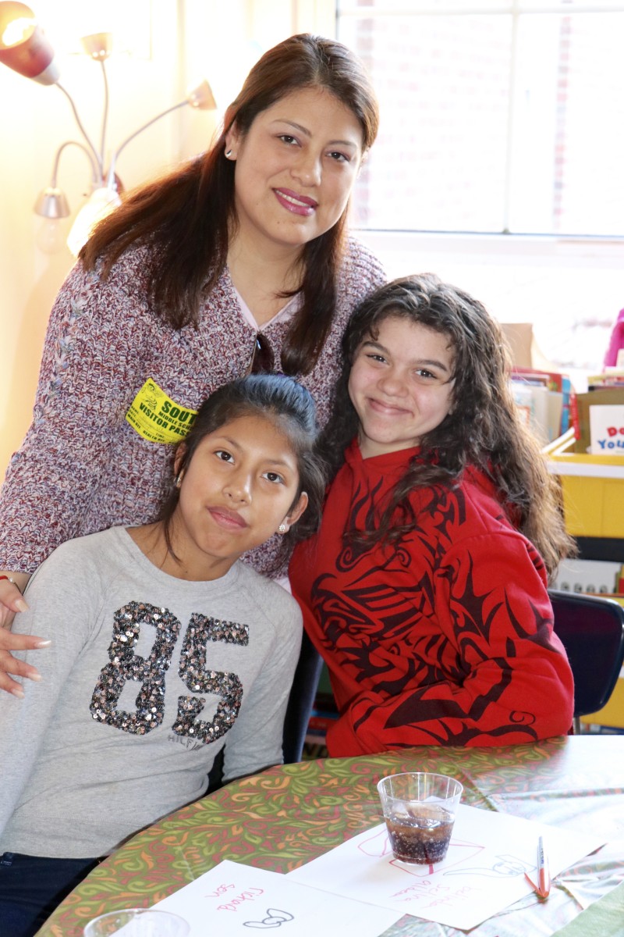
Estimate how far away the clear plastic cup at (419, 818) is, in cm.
91.4
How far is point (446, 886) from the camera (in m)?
0.89
